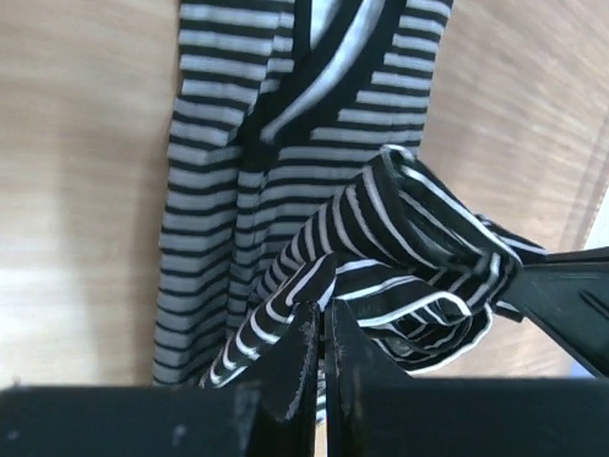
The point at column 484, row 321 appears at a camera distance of 209mm.
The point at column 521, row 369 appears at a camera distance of 550mm.
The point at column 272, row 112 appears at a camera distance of 219mm.
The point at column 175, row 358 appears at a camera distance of 224mm.
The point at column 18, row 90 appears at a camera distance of 166mm.
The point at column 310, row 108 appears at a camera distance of 226mm.
